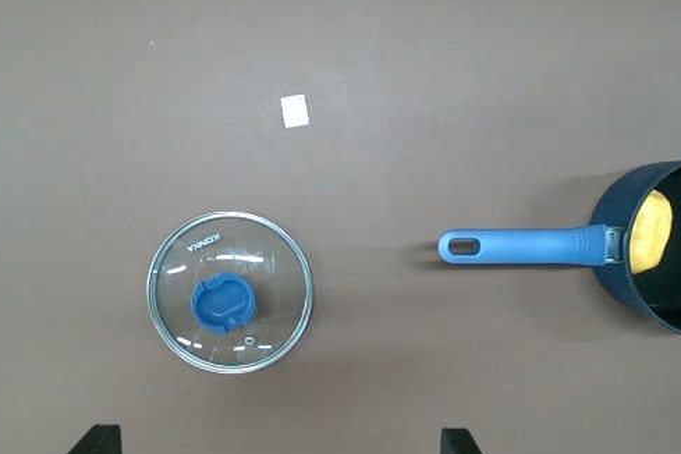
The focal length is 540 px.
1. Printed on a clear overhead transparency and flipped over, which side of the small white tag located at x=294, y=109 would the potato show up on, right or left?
left
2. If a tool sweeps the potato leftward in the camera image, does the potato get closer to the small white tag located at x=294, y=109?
yes
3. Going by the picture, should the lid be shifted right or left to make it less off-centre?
right
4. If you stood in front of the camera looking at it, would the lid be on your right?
yes
